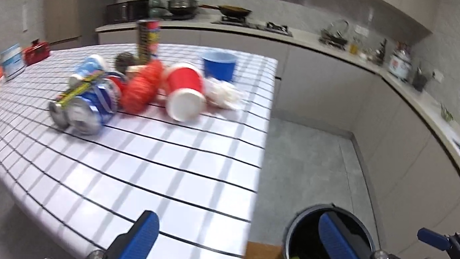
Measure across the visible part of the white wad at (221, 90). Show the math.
True size: about 4.1 cm
Endpoints: (217, 107), (225, 81)
Size in pixels = sqrt((225 - 217)^2 + (107 - 81)^2) = 27 px
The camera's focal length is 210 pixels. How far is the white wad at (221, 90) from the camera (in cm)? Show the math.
Distance from the camera = focal length * true size / size in pixels = 210 * 4.1 / 27 = 31.9 cm
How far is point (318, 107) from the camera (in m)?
1.713
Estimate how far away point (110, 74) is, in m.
0.255
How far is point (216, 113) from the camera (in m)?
0.296
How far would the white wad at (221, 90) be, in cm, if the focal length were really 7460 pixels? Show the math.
Distance from the camera = focal length * true size / size in pixels = 7460 * 4.1 / 27 = 1132.8 cm
